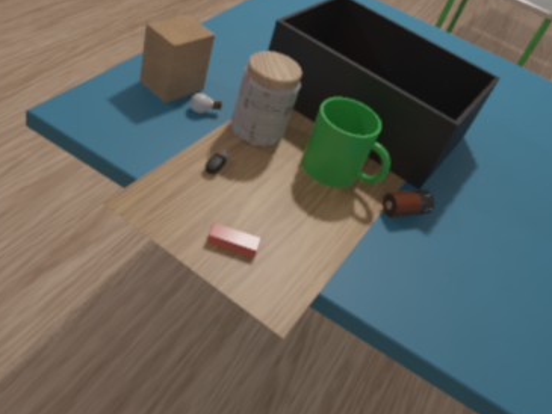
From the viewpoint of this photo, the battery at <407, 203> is 71 cm away.
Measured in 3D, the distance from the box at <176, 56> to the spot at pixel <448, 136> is 38 cm.
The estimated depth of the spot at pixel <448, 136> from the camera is 72 cm.
